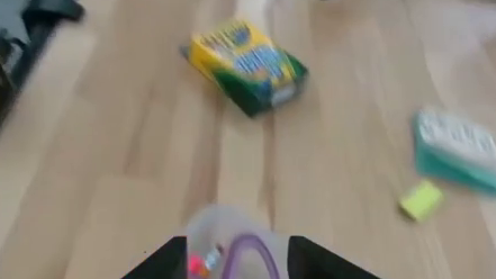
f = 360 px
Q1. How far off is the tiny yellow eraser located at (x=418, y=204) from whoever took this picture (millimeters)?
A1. about 302 mm

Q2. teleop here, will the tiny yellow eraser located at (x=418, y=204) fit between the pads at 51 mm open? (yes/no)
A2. yes

